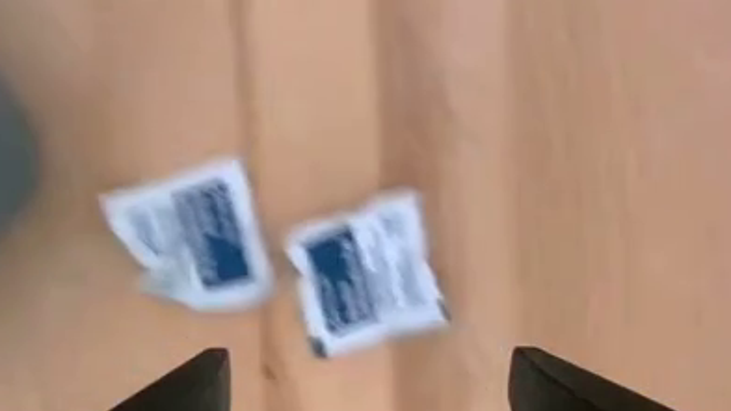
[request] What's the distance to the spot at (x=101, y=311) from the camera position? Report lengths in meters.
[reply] Around 0.193 m.
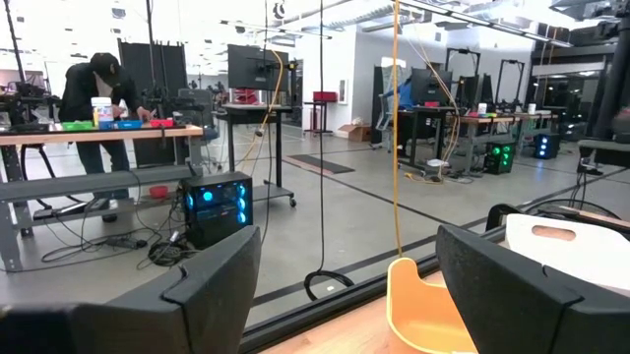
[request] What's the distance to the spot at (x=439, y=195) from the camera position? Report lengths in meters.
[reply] Around 3.131 m.
